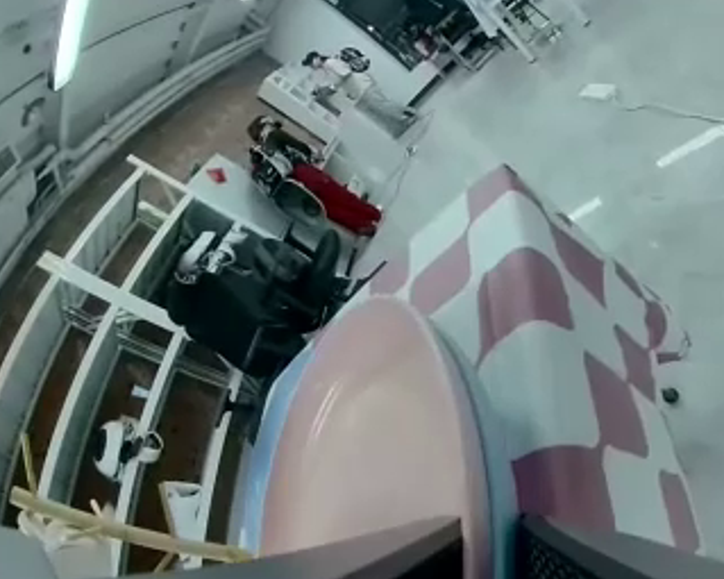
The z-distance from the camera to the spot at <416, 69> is 4.951 metres.
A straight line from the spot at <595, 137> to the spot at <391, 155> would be 3.435 metres long.
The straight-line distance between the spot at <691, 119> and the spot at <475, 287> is 1.300 metres.
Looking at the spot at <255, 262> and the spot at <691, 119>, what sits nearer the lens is the spot at <691, 119>.
